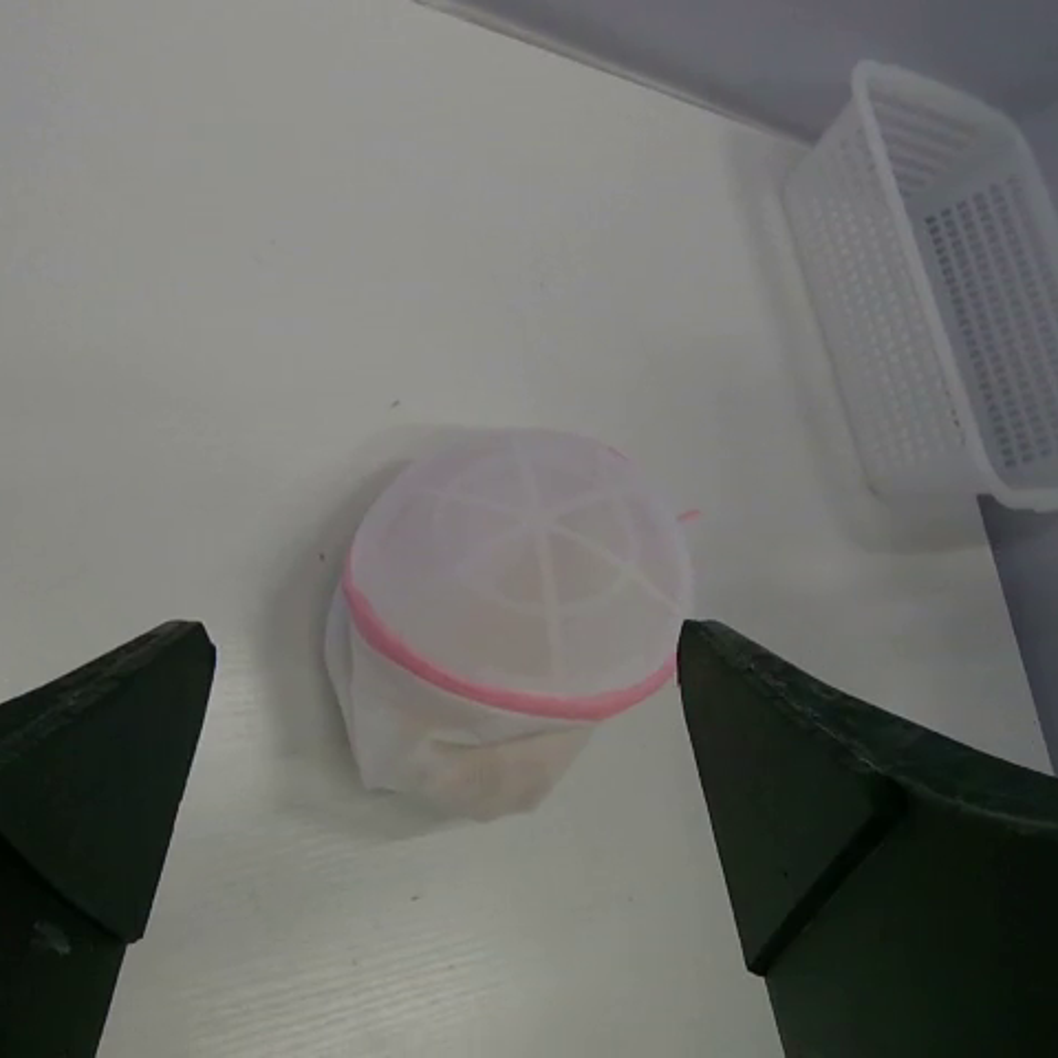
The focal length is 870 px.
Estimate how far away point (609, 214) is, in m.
0.59
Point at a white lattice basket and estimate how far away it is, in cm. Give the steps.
Position in the image: (922, 336)
Edge pixels: (868, 63), (1016, 506)
Size in the image = √((1016 − 868)² + (506 − 63)²) = 467 px
True size ≈ 34.3 cm
Depth = focal length × true size / size in the image = 870 × 34.3 / 467 = 63.9 cm
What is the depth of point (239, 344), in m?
0.42
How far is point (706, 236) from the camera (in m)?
0.65
